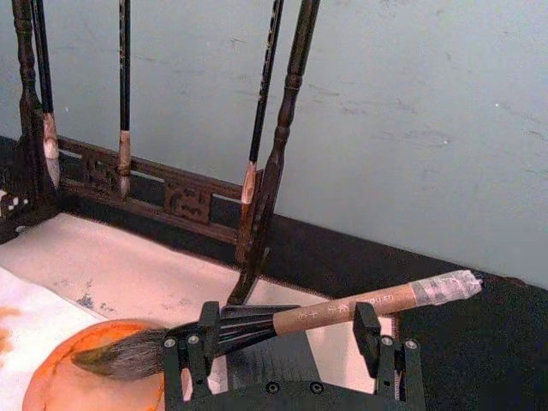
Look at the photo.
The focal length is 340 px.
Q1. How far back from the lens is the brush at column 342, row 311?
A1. about 18.6 cm

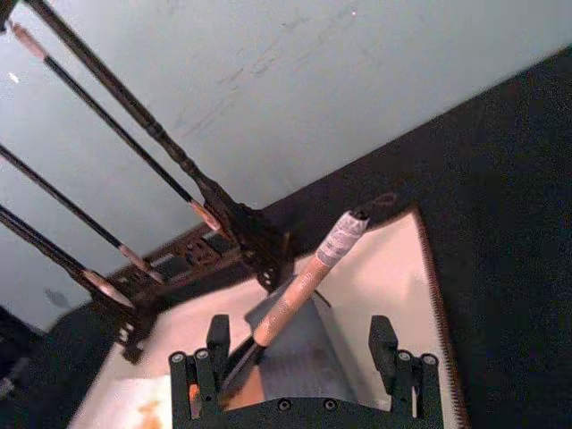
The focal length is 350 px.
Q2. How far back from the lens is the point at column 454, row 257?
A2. about 27.1 cm

